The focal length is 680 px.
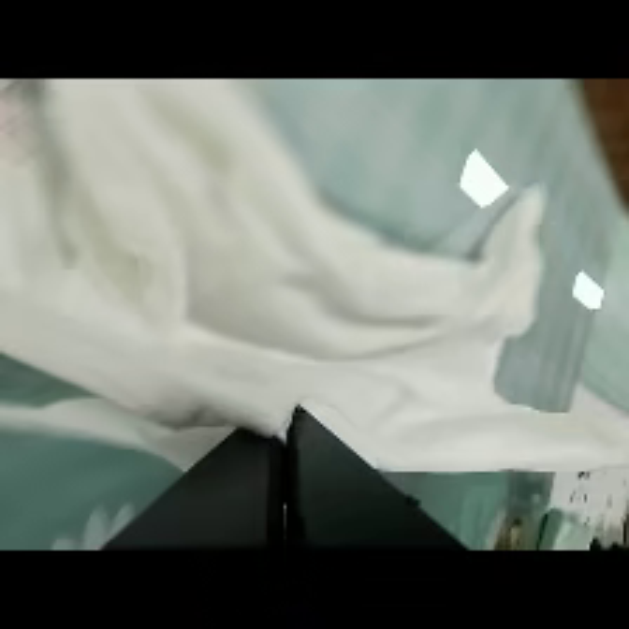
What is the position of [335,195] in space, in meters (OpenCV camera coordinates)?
(0.028, -0.087, 0.451)

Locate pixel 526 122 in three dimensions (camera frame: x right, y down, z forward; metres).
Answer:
(0.234, -0.205, 0.677)

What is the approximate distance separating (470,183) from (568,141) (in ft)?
0.807

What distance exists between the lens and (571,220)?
2.644ft

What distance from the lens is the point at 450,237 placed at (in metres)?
0.584

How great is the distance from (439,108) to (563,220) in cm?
31.7

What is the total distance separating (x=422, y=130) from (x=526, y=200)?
224mm

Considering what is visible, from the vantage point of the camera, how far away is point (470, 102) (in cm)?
58.1

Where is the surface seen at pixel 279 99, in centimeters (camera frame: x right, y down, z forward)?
(-0.8, -13.3, 39.6)

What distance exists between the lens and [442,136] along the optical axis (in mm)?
551

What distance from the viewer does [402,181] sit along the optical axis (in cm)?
51.4

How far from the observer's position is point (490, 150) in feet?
2.040

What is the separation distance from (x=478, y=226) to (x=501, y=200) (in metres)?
0.052

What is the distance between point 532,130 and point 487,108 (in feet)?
0.358

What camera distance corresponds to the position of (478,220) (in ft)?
2.043

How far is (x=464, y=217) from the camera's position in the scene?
1.970 ft

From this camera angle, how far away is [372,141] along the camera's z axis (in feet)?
1.560

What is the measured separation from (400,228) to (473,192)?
126 millimetres
